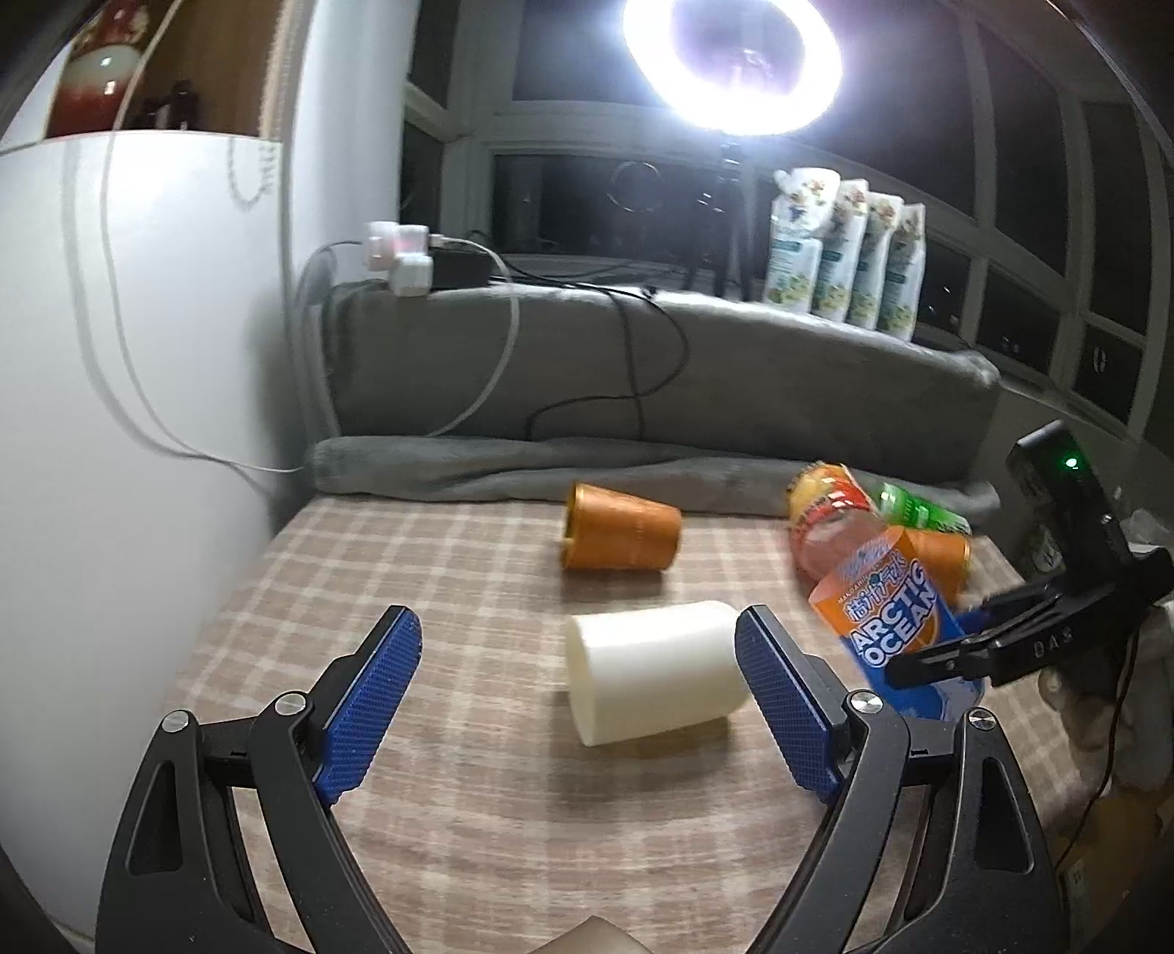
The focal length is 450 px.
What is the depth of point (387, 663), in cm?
9.1
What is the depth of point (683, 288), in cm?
49.0
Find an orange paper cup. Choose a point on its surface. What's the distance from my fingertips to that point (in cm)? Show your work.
Where the fingertips would meet: at (577, 605), depth: about 13.1 cm
Orange paper cup: at (613, 531), depth: about 32.6 cm
Ahead = object depth - fingertip depth = 32.6 - 13.1 = 19.5 cm
Right of the fingertips: about 2.6 cm
Down from the fingertips: about -0.3 cm
Total distance = sqrt(ahead^2 + right^2 + down^2) = sqrt(19.5^2 + 2.6^2 + (-0.3)^2) = 19.7 cm
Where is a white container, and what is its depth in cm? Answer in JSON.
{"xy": [642, 671], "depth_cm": 20.3}
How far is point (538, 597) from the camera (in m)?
0.33
